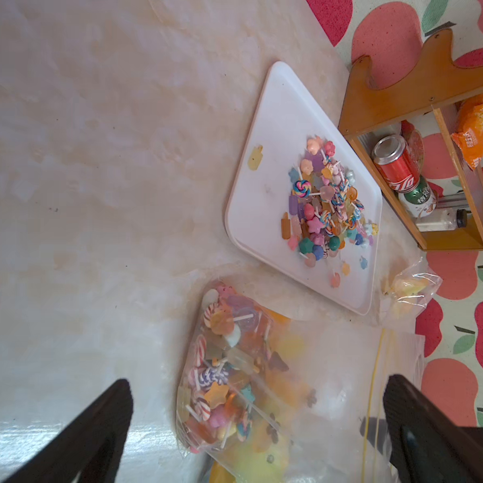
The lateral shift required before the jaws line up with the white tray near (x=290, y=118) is 5 cm to the right.
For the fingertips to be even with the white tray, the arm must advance 38 cm.
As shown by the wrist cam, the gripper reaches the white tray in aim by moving up.
